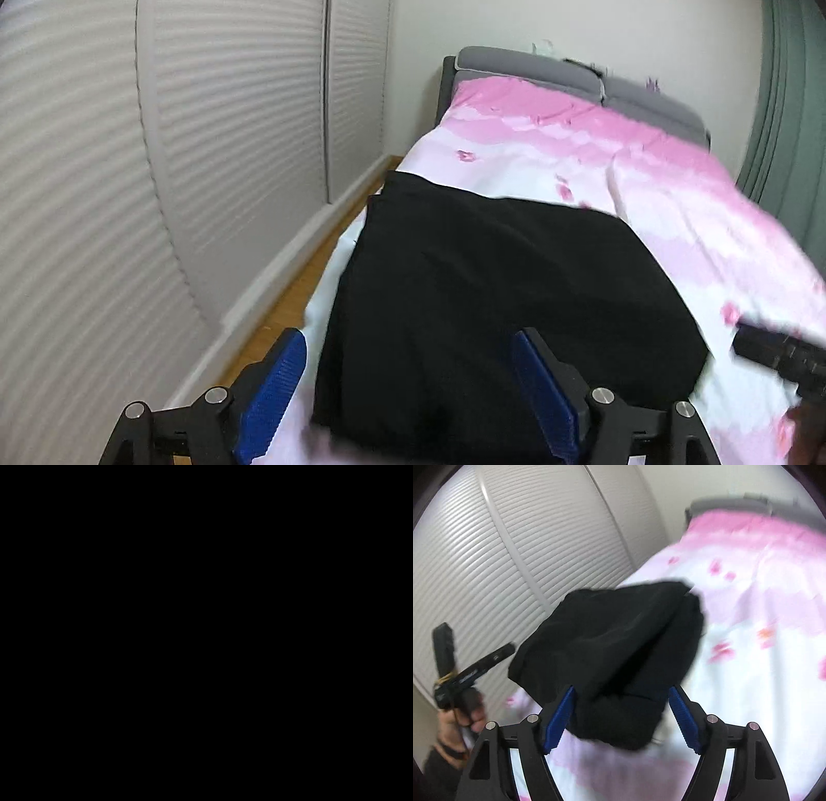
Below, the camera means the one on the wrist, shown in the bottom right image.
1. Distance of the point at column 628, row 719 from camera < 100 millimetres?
No.
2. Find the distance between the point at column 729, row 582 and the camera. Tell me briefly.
Close to 280 millimetres.
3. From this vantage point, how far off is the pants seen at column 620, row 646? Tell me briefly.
About 150 millimetres from the camera.
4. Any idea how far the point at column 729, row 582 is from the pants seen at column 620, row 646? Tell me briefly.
Roughly 309 millimetres in a straight line.
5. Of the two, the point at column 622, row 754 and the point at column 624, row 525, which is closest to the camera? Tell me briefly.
The point at column 622, row 754 is nearer the lens.
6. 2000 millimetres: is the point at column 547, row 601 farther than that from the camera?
No.
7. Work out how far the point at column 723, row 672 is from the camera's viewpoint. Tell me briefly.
Looks like 170 millimetres.
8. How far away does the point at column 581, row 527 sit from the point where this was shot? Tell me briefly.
The point at column 581, row 527 sits about 867 millimetres away.
